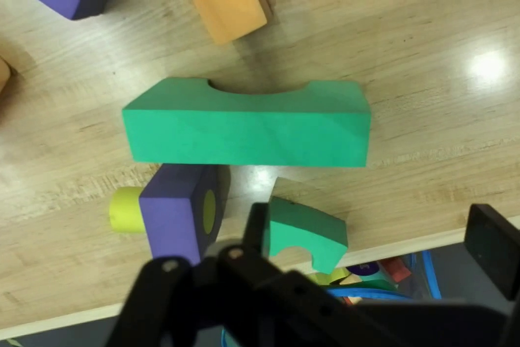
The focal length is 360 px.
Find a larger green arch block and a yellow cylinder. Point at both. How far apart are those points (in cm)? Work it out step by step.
Larger green arch block: at (248, 137), depth ≈ 22.6 cm
Yellow cylinder: at (127, 209), depth ≈ 28.3 cm
Difference in the image plane ≈ 11.5 cm
Depth difference = 28.3 − 22.6 = 5.7 cm
Total distance = √(difference in the image plane² + depth difference²) = √(11.5² + 5.7²) = 12.8 cm
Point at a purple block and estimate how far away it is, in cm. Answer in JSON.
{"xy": [175, 216], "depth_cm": 25.8}
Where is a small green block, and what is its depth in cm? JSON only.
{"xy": [307, 228], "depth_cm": 32.5}
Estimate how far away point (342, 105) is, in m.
0.230
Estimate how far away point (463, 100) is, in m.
0.289
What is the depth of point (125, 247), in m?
0.385
